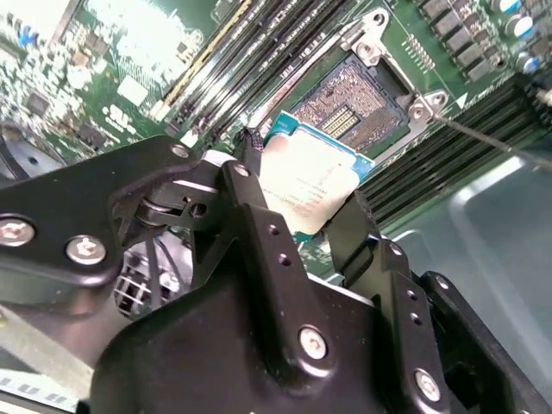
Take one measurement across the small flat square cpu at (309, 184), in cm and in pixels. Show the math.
Real size ~ 4.2 cm
Edges: (261, 157), (342, 204)
Size in pixels = sqrt((342 - 261)**2 + (204 - 157)**2) = 94 px
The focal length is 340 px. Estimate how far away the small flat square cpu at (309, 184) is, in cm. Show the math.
Distance from the camera = focal length * real size / size in pixels = 340 * 4.2 / 94 = 15.2 cm
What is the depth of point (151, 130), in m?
0.203
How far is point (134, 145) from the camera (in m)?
0.099
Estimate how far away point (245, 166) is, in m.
0.121
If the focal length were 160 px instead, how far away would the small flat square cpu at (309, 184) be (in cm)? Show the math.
Distance from the camera = focal length * real size / size in pixels = 160 * 4.2 / 94 = 7.1 cm
